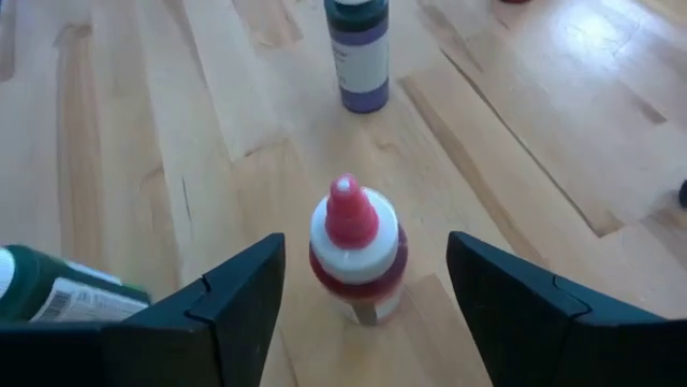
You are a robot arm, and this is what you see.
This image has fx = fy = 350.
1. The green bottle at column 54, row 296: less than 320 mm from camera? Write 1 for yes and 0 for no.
1
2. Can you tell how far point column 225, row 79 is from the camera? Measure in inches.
10.9 in
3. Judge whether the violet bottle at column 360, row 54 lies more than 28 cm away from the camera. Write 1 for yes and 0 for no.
0
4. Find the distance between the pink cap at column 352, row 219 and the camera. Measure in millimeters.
89 mm
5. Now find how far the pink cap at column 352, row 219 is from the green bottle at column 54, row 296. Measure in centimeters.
13.3 cm
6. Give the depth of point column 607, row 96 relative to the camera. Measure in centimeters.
22.6 cm
